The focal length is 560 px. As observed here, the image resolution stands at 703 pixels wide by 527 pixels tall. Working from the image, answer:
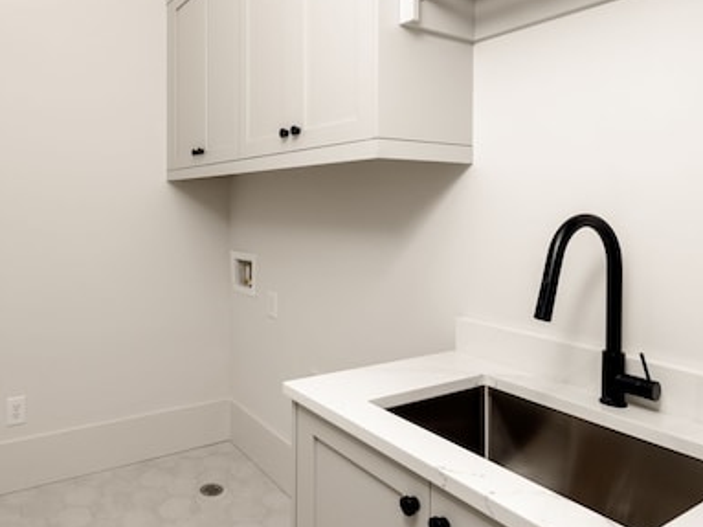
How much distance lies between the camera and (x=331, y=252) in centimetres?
216

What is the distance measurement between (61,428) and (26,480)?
9.4 inches

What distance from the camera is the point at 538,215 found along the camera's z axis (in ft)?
4.79

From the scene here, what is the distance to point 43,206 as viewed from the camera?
225cm

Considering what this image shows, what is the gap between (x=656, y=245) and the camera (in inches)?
50.0

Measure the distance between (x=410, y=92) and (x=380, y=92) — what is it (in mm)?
94

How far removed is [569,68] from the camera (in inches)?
53.9

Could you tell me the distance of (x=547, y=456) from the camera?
1.36m

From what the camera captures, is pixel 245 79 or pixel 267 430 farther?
pixel 267 430

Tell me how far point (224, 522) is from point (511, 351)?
1331mm

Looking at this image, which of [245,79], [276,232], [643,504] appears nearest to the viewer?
[643,504]

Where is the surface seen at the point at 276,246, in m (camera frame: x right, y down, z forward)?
(-0.35, -0.08, 2.47)

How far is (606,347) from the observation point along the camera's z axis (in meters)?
1.27

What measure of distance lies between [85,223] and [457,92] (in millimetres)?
1731

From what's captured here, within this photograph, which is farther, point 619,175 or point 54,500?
point 54,500

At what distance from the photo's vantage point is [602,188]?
1.33 metres

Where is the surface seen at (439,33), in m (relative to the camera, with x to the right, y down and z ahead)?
(0.23, -0.61, 1.48)

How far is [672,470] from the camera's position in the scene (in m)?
1.16

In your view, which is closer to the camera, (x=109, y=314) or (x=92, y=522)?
(x=92, y=522)

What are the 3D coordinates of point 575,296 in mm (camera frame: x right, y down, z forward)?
(503, 68, 1406)

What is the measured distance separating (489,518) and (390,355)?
3.36 feet

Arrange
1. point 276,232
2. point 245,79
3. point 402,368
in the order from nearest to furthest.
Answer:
point 402,368 < point 245,79 < point 276,232

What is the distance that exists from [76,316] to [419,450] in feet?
6.34
